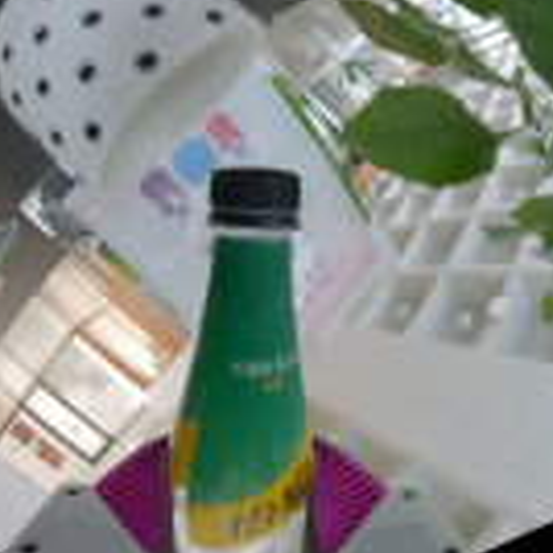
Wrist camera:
Depth estimate for the point at (2, 76), please. Measure in centimetres. Answer: 8
Depth estimate for the point at (154, 22), please. Measure in centimetres. Answer: 8
Depth estimate for the point at (55, 476), please. Measure in centimetres. Answer: 442
Depth estimate for the point at (489, 142), please. Measure in centimetres. Answer: 42
Depth estimate for the point at (530, 398), please. Measure in centimetres. Answer: 208
Depth estimate for the point at (468, 257), please. Measure in centimetres. Answer: 412
